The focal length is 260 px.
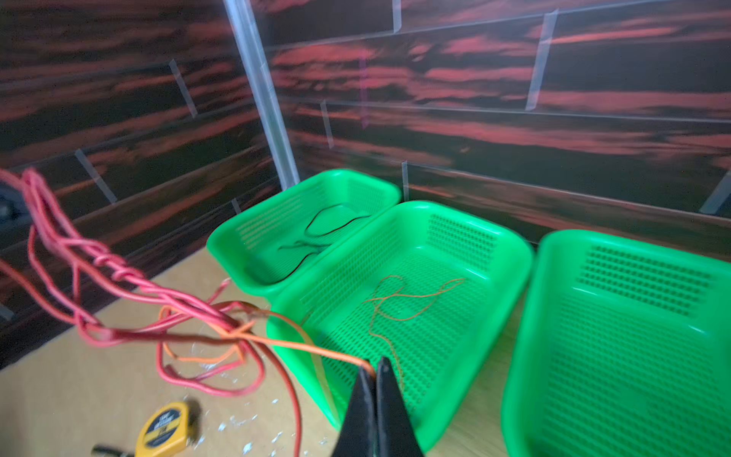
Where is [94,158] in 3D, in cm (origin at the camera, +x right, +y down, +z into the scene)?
(-57.3, -12.8, 52.4)

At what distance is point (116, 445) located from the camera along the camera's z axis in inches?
13.47

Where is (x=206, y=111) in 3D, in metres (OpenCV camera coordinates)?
(-0.432, -0.276, 0.660)

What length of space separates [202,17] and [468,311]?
837 millimetres

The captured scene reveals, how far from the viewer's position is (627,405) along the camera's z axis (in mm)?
306

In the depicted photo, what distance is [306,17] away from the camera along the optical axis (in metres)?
0.54

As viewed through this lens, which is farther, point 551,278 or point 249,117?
point 249,117

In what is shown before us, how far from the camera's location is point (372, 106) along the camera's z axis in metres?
0.55

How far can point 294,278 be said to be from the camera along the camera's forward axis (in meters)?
0.41

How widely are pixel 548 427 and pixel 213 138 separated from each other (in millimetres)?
866

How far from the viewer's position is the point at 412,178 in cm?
58.3

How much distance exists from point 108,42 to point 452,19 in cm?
64.7

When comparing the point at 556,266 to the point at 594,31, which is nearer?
the point at 594,31

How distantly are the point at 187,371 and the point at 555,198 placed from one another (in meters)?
0.66

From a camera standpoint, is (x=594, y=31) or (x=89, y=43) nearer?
(x=594, y=31)

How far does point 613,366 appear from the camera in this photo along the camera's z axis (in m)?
0.34

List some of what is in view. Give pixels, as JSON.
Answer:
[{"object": "thin orange wire", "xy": [395, 316]}, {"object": "orange cable", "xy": [316, 350]}]

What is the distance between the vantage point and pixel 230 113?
2.318ft
